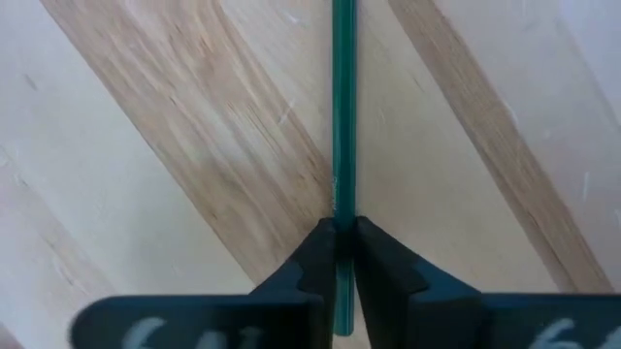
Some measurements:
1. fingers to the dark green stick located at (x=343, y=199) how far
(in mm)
The dark green stick located at (x=343, y=199) is 21 mm away.
